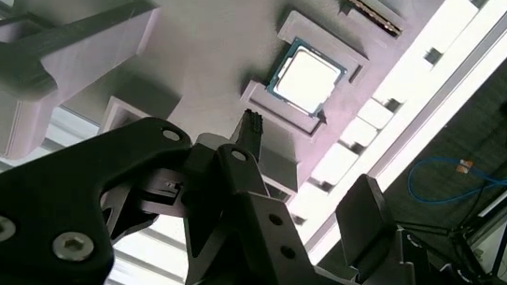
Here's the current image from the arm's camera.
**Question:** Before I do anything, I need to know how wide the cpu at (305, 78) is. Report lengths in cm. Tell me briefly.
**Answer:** The estimated width of the cpu at (305, 78) is 3.6 cm.

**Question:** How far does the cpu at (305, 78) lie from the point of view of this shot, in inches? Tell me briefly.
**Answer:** The cpu at (305, 78) is at a depth of 9.0 in.

